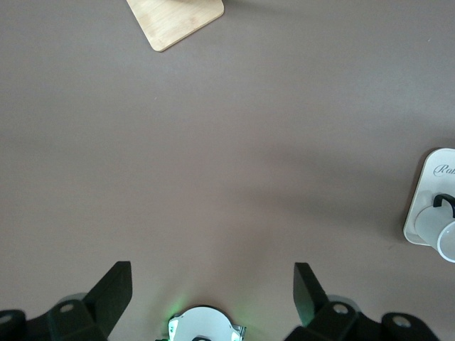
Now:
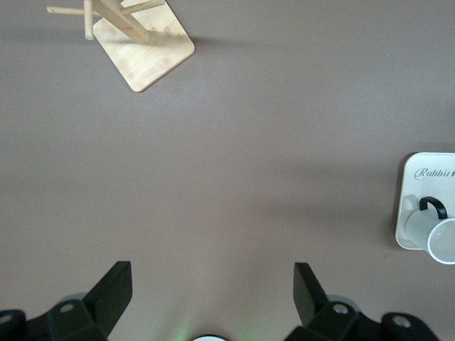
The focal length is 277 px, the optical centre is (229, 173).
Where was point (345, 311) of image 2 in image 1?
on the gripper
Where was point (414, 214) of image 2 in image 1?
[426, 210]
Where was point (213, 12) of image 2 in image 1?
out of view
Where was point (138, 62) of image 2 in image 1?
[161, 18]
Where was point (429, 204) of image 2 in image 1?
[444, 201]
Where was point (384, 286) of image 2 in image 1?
[383, 277]
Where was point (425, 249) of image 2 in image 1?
[433, 245]
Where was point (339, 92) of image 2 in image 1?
[371, 76]
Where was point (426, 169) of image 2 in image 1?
[446, 166]
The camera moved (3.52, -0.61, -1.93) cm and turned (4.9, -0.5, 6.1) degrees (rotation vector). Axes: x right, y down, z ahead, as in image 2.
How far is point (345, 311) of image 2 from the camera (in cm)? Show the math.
Same point in image 1: it moves with the camera, so can't triangulate
Estimated depth ≈ 10.3 cm
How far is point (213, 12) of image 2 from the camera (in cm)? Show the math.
Same point in image 1: out of view, so can't triangulate
Estimated depth ≈ 55.7 cm
